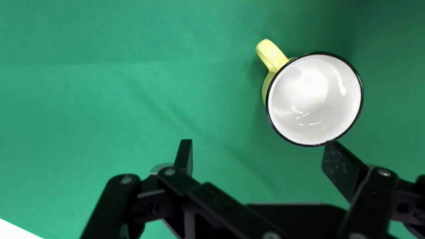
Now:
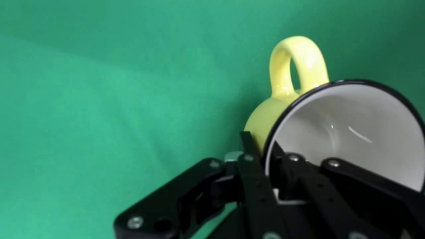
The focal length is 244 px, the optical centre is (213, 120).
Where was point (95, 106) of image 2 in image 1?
[124, 94]
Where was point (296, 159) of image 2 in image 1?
on the gripper
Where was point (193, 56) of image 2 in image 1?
[178, 37]
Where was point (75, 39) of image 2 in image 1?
[96, 50]
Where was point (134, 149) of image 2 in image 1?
[159, 116]
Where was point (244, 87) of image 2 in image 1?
[222, 49]
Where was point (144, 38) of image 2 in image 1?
[140, 35]
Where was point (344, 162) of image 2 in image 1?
on the gripper
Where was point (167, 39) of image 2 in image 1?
[156, 30]
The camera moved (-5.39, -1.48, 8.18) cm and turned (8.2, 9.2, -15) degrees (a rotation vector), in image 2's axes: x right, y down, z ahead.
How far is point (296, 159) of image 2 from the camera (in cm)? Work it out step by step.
Same point in image 1: it moves with the camera, so can't triangulate
Estimated depth ≈ 12.5 cm
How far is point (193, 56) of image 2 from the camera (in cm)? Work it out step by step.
Same point in image 1: (178, 37)
Lens distortion: small
Corrected for the turn = (178, 37) rotated by (-8.2, -9.2, 15) degrees = (158, 61)
Parallax in x = 158 − 193 = -35 px
Pixels from centre = 158 − 213 = -55 px
Depth = (focal length × move right − pixels from centre × move ahead) / parallax = (244 × (-5.39) − (-55) × 8.18) / (-35) = (-1315.16 − (-449.9)) / (-35) = -865.26 / (-35) = 24.7 cm
